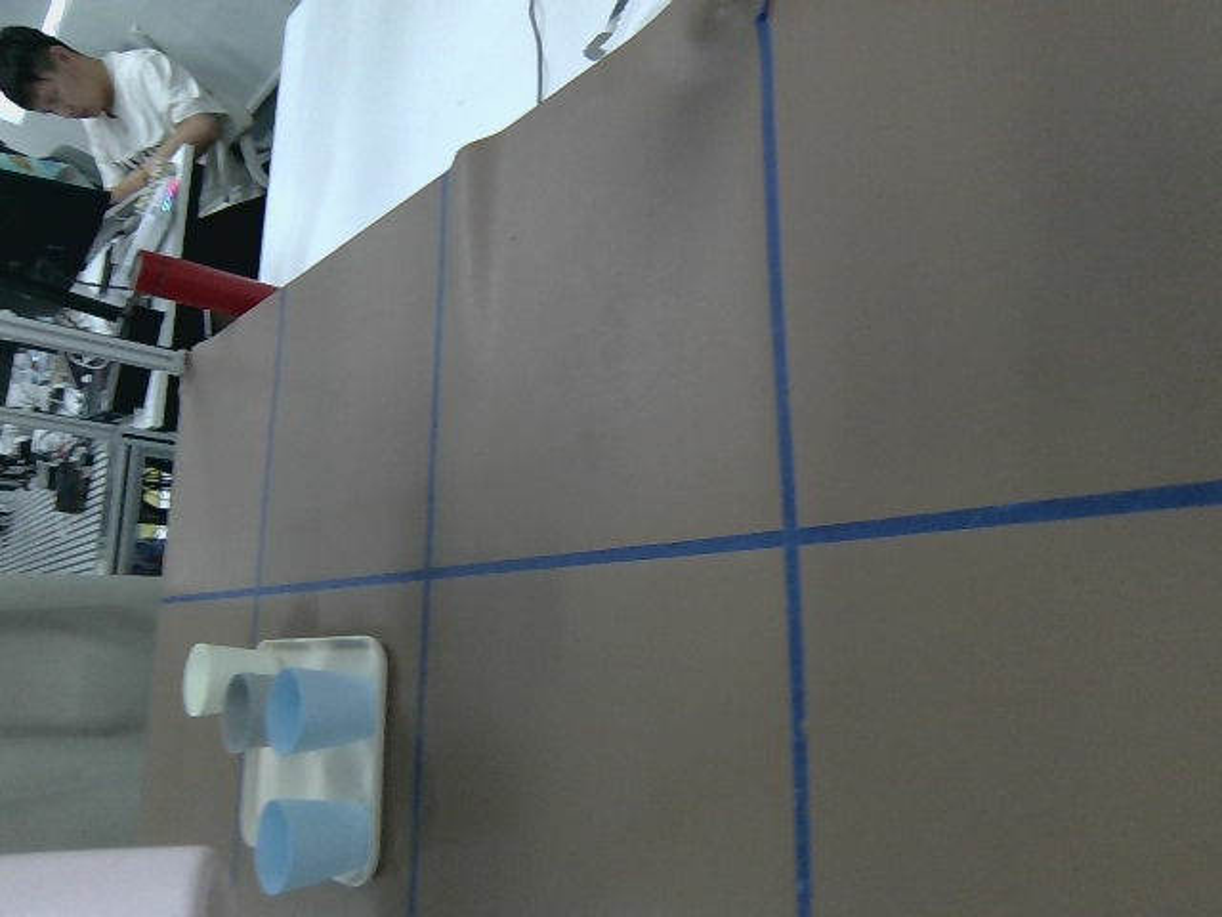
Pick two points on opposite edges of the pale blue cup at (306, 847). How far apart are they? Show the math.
Physical span ≈ 9.9 cm
Edge pixels: (256, 847), (369, 847)
Span in the image = 369 - 256 = 113 px
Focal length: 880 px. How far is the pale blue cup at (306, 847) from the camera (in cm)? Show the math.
Depth = focal length * physical span / span in the image = 880 * 9.9 / 113 = 77.1 cm
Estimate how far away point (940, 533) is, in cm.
43.7
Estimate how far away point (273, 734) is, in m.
0.784
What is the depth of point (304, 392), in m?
1.060
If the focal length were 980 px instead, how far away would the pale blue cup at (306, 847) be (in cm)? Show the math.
Depth = focal length * physical span / span in the image = 980 * 9.9 / 113 = 85.9 cm
